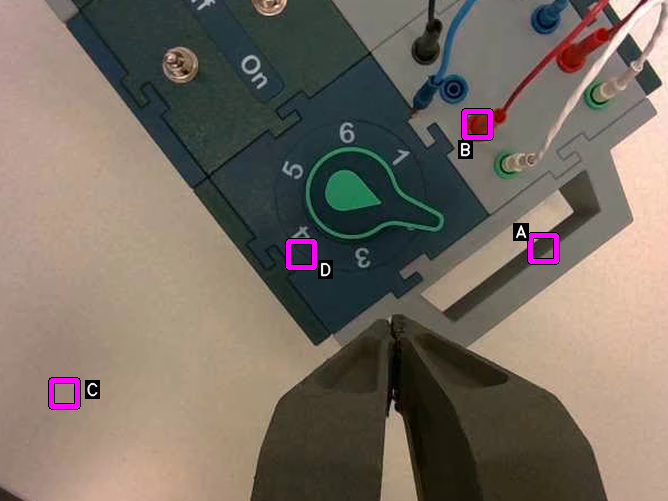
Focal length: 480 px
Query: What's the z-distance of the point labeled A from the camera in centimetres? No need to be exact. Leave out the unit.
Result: 24
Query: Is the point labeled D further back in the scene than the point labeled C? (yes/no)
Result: No
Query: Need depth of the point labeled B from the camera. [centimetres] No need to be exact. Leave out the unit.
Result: 22
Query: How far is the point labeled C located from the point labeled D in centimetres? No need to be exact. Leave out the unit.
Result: 22
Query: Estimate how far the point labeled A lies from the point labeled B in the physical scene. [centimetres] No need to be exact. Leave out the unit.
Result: 8
